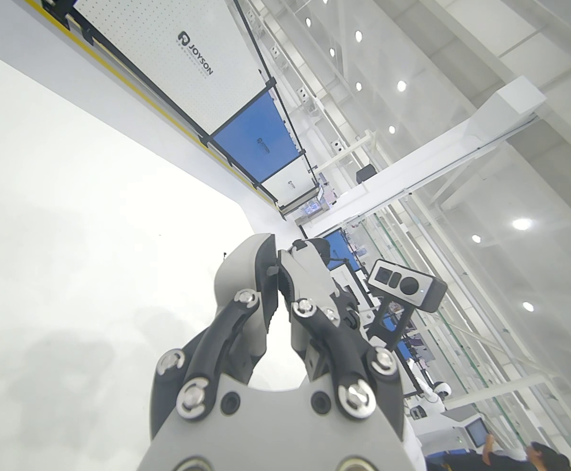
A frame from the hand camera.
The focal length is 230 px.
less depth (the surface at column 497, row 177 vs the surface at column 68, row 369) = surface at column 68, row 369
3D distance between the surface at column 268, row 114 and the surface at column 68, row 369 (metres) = 2.74
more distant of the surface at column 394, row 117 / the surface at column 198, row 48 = surface at column 394, row 117
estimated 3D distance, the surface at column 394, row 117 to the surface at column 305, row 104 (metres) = 1.87
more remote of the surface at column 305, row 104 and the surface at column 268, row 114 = surface at column 305, row 104
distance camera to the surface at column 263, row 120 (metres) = 2.52
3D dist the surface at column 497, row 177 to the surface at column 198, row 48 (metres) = 3.72
